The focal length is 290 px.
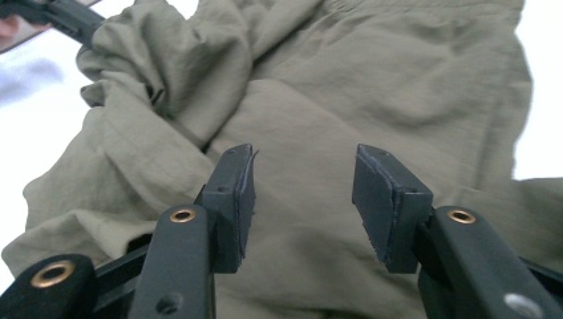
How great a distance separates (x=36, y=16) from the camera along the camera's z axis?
217 millimetres

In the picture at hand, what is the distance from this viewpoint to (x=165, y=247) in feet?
0.20

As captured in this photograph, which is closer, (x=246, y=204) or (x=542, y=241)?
(x=246, y=204)

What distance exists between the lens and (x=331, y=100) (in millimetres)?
219

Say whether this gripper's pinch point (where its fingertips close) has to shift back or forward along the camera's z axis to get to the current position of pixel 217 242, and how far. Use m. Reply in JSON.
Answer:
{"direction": "back", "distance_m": 0.038}

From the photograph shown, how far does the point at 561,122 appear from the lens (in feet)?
0.65

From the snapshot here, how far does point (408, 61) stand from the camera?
0.682 feet

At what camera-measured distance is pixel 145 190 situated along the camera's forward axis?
0.536ft

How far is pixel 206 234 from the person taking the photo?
66 millimetres

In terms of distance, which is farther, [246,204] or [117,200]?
[117,200]

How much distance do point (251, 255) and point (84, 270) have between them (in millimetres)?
122

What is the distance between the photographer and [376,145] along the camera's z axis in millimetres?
204

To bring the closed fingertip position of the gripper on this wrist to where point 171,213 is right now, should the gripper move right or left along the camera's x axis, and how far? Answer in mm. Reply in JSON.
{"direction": "left", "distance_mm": 36}

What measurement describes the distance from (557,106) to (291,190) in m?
0.20

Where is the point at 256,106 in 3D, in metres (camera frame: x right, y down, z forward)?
(-0.019, -0.042, 0.233)

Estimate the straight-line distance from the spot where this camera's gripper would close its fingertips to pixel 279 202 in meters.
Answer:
0.08

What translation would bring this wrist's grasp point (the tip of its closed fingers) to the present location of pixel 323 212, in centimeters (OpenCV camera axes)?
(1.8, 2.7, 7.0)

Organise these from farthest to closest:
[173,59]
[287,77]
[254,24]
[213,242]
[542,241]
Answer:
[254,24]
[287,77]
[173,59]
[542,241]
[213,242]

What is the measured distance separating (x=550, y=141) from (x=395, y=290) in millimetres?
149

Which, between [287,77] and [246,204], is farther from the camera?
[287,77]

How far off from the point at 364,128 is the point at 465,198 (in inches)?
3.12

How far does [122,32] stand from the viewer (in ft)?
0.65

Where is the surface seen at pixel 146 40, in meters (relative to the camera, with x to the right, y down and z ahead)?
(-0.093, -0.082, 0.199)

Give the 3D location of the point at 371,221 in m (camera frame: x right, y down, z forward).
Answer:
(0.029, 0.020, 0.091)

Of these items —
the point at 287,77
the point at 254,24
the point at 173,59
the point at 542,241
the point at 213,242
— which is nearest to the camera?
the point at 213,242

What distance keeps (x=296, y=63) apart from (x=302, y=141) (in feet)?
0.29

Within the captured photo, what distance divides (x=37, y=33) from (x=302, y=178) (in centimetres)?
38.0
